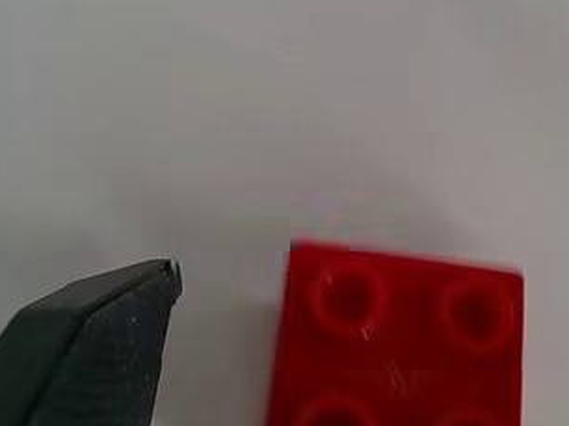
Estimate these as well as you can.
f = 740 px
[request] How far is pixel (x=73, y=296) from where the picture was taken?
[reply] 3.3 inches.
[request] Guess how far pixel (x=158, y=207) is from the lens.
[reply] 5.1 inches.
[request] Depth reading at the red cube at (x=396, y=376)?
[reply] 3.7 inches.
[request] Under 3 inches from the camera, pixel (x=434, y=265)? Write 1 for yes and 0 for no.
[reply] 0
